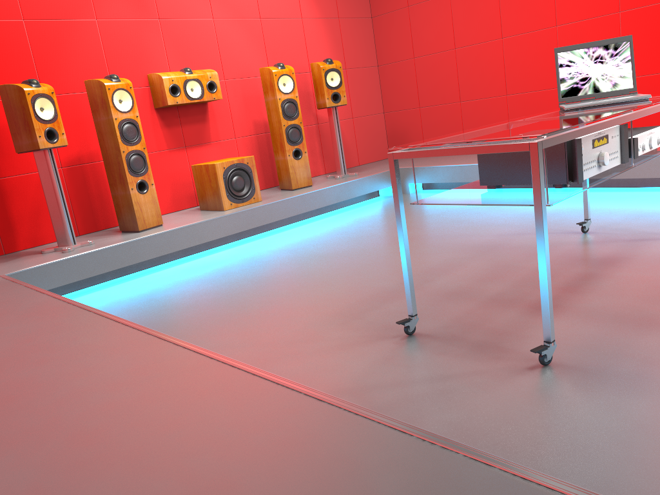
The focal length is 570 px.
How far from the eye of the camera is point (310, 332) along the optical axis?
7.53ft

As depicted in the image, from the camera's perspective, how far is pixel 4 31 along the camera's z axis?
376cm

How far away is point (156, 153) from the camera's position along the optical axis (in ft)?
14.9

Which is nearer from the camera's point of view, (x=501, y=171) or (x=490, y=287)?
(x=501, y=171)

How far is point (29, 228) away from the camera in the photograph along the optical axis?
394 centimetres

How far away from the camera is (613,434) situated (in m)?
1.36

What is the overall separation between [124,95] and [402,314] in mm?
2552

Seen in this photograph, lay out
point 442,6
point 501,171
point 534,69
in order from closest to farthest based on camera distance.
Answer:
1. point 501,171
2. point 534,69
3. point 442,6

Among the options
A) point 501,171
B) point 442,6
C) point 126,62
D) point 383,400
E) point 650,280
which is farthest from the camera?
point 442,6

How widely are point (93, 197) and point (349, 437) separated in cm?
370

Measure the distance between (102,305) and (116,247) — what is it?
0.50 meters

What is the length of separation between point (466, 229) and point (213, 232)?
174 centimetres

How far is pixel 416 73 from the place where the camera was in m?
5.88

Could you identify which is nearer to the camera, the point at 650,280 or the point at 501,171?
the point at 501,171

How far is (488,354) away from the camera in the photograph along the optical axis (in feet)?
6.12

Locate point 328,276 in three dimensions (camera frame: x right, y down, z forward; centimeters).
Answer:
(-1, 15, 306)

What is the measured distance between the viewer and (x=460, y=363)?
1.84 m

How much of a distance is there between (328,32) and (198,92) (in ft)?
5.94

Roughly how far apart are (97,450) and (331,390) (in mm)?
795

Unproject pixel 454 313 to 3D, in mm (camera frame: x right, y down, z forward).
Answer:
(493, 261, 2260)

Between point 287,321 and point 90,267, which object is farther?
point 90,267

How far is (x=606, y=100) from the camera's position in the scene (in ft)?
8.13

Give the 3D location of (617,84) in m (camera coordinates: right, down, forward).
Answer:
(1.34, -0.76, 2.66)
